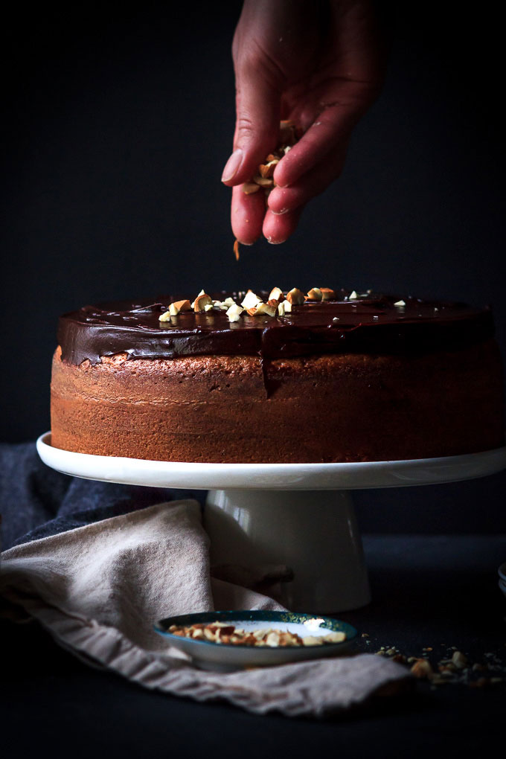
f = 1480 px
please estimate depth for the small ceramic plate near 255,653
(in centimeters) roughly 73.8 cm
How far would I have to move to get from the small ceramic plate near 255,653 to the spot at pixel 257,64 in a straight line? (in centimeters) roughly 44.4 cm
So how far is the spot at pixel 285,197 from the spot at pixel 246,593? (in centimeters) roughly 27.6 cm
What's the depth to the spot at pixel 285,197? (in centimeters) roughly 97.9 cm
